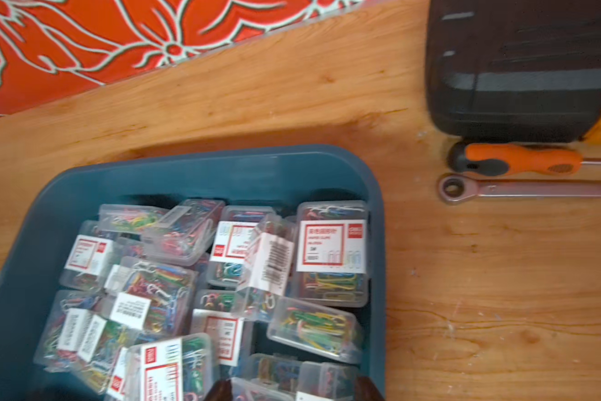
In image coordinates, the gripper lies on the following side of the orange-handled screwdriver at [529, 163]: left.
To align with the gripper, the black ribbed case at [553, 38] must be shifted in the image frame to the left.
To avoid the wrench at [553, 187], the gripper should sidestep left.
the on-screen vertical direction for getting the black ribbed case at [553, 38] to the wrench at [553, 187] is down
Looking at the image, the black ribbed case at [553, 38] is positioned relative to the orange-handled screwdriver at [529, 163] in this vertical direction: up.
